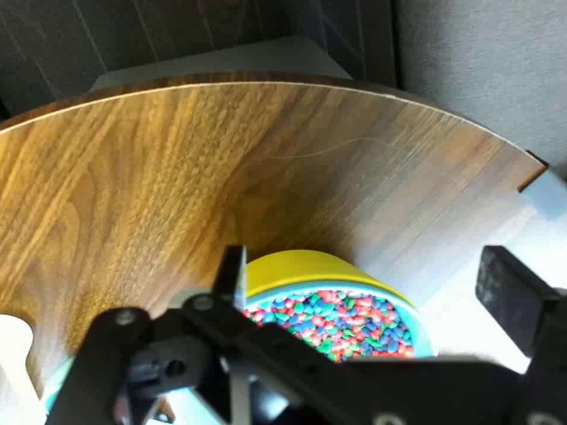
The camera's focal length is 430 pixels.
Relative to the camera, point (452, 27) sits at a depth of 67 centimeters.
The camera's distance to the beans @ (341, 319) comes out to 30 centimeters.
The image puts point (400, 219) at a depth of 31 centimeters.
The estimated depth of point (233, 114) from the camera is 25 centimeters.
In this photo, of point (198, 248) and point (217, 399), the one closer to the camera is point (217, 399).
